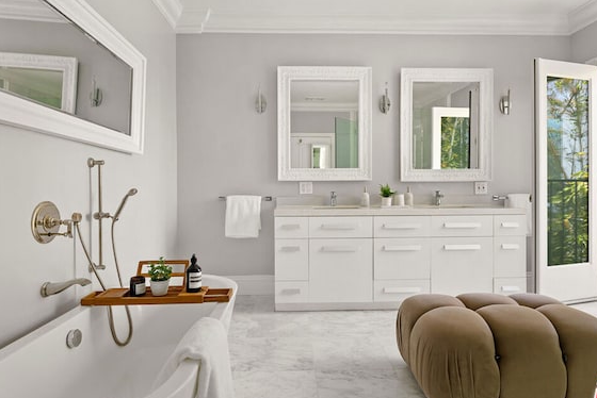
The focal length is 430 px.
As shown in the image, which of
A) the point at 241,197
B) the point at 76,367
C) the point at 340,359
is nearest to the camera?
the point at 76,367

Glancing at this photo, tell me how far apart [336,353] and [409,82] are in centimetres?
252

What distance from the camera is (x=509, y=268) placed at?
3.51 m

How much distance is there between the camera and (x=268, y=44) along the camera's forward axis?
153 inches

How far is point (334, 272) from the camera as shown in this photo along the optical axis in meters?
3.46

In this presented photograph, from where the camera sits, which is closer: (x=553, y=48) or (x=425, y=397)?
(x=425, y=397)

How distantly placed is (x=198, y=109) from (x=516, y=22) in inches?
120

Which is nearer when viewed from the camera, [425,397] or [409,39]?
[425,397]

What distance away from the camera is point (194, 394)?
4.16 feet

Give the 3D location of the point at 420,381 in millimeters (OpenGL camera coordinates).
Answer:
(561, -839, -1972)

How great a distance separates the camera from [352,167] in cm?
391

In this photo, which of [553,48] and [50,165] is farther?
[553,48]

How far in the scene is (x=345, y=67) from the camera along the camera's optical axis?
3.85 metres

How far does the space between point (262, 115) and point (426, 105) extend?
152cm

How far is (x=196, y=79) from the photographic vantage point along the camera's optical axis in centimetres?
390

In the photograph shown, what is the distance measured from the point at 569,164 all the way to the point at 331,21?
2434mm

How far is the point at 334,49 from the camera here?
391 cm

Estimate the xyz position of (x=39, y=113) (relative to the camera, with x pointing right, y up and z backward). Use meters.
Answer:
(-1.00, 0.33, -1.66)

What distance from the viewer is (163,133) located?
356 cm

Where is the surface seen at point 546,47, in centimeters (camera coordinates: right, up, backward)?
(236, 145, -400)

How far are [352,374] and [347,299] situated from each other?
1151 mm

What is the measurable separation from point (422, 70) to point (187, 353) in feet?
11.2

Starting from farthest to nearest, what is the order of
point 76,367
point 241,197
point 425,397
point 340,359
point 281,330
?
point 241,197
point 281,330
point 340,359
point 425,397
point 76,367
